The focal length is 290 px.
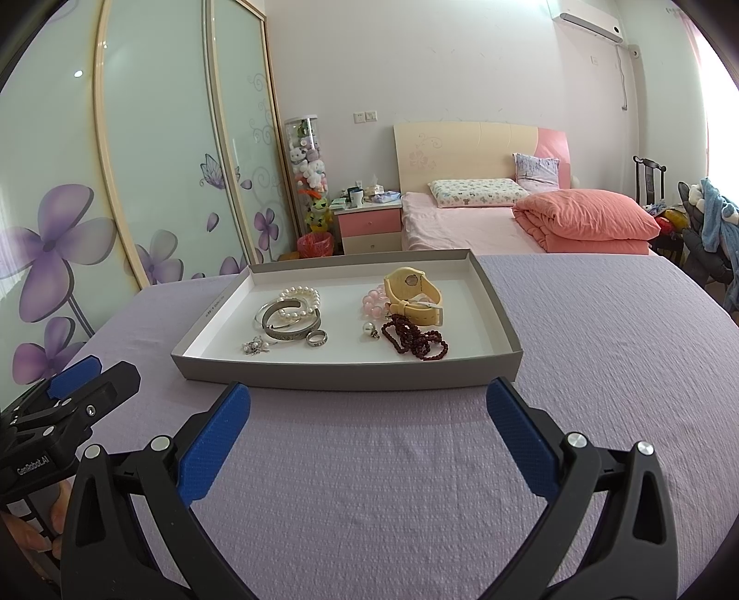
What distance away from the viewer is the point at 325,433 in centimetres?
19.4

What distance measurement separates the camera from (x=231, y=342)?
0.30m

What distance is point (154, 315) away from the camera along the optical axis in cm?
38.7

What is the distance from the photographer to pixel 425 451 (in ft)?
0.56

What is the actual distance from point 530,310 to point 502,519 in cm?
23.1

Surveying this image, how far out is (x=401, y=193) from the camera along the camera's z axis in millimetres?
2040

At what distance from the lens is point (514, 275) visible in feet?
1.16

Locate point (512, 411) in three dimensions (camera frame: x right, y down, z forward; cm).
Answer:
(4.5, 3.5, 7.7)

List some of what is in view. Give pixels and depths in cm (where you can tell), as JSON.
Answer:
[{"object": "pearl bracelet", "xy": [300, 300]}, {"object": "small silver brooch", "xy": [255, 346], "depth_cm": 28.2}, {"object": "dark red bead string", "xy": [414, 339]}, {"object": "small pearl earring", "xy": [370, 329], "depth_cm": 29.0}, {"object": "silver ring", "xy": [318, 338]}, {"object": "yellow watch", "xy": [414, 293]}]

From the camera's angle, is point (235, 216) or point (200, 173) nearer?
point (200, 173)

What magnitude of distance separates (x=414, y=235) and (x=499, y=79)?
63.59 inches

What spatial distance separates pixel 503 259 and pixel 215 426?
1.397 ft

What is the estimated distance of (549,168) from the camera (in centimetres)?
171.9

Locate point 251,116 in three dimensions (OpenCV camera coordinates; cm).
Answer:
(-76.9, -119.8, 146.5)

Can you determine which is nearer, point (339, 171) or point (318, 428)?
point (318, 428)

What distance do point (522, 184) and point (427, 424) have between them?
212.6cm

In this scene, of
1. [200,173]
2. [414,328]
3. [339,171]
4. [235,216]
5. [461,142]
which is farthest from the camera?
[339,171]

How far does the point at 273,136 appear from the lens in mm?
1818
